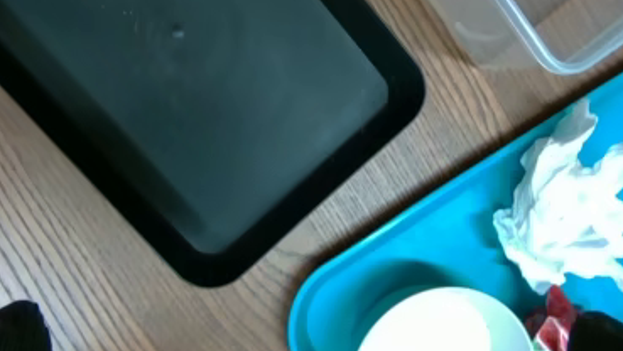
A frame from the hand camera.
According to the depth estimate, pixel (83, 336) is 34.7 cm from the camera.
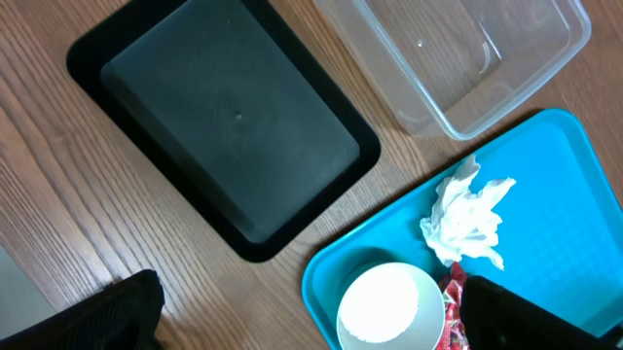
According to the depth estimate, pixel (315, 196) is 36.1 cm from the camera.
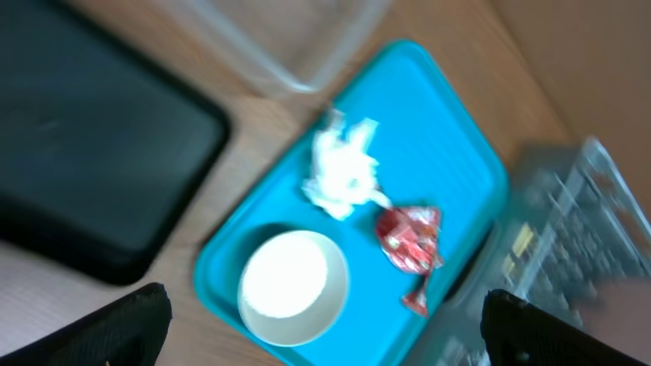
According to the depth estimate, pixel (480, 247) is 50.0 cm from the camera.
